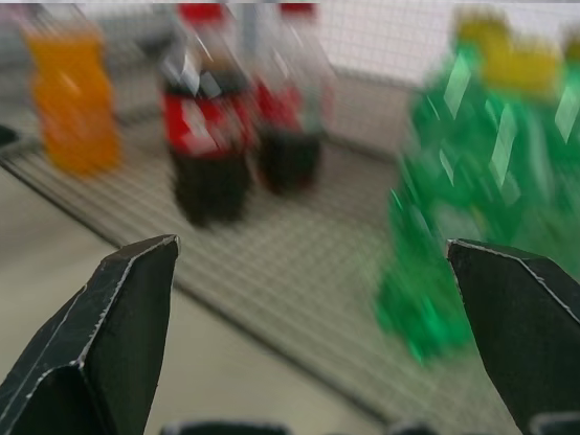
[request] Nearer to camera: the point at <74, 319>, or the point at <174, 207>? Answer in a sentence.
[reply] Between the point at <174, 207> and the point at <74, 319>, the nearer to the camera turns out to be the point at <74, 319>.
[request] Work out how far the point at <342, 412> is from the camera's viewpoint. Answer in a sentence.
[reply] From the viewpoint of this photo, the point at <342, 412> is 207 millimeters away.
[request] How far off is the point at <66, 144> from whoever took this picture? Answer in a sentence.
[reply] The range from the camera to the point at <66, 144> is 351 millimeters.
